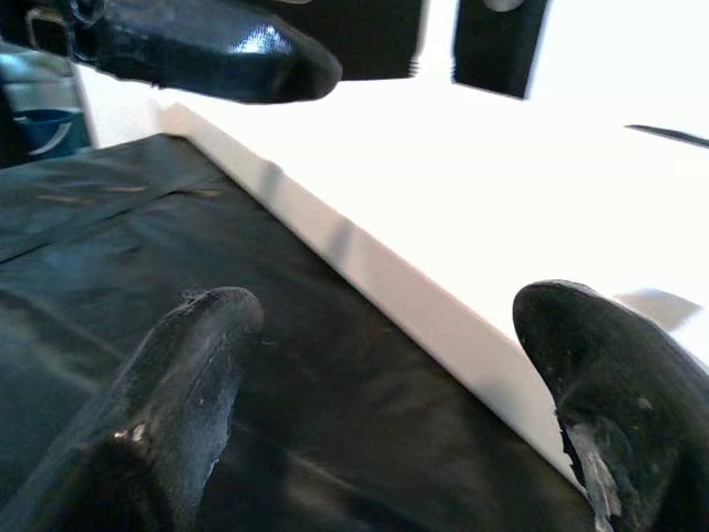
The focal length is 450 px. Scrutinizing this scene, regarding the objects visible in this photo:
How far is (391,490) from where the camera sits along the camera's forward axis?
0.438 ft

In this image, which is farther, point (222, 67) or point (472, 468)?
point (472, 468)

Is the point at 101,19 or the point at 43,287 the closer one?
the point at 101,19

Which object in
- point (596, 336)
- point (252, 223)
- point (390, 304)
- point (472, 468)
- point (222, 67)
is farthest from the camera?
point (252, 223)

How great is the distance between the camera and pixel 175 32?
3.67 inches

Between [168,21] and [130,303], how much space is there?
148 mm

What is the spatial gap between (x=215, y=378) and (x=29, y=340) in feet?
0.501

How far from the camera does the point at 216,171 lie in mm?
352

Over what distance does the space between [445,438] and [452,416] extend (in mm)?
12

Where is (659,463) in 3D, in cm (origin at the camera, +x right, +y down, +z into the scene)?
(4.0, 2.7, 5.8)

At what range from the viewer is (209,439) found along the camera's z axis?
7.4 centimetres

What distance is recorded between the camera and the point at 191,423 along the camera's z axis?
0.216 feet

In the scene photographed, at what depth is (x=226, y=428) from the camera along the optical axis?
0.283 ft

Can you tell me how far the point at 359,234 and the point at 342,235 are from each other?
0.015 meters

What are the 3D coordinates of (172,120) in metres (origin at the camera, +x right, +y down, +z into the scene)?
(-0.164, -0.124, 0.404)

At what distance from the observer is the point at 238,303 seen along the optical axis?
3.54 inches

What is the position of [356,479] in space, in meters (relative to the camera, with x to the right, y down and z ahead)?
(0.001, 0.068, 0.136)

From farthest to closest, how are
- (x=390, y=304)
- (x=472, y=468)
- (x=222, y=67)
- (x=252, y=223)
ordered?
(x=252, y=223), (x=390, y=304), (x=472, y=468), (x=222, y=67)

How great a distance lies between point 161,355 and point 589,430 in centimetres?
6.8

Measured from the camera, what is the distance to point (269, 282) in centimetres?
22.9

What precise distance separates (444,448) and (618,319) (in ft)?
0.312

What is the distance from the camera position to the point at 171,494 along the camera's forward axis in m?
0.062
